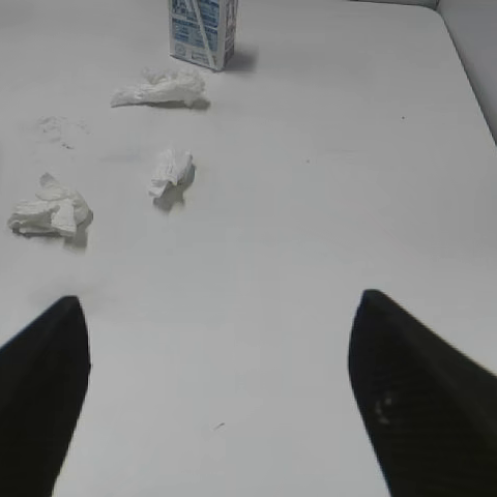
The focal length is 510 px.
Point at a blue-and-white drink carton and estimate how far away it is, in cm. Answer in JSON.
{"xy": [202, 28], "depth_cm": 51.5}
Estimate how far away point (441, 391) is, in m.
0.080
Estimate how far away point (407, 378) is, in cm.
9.1
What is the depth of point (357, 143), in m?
0.482
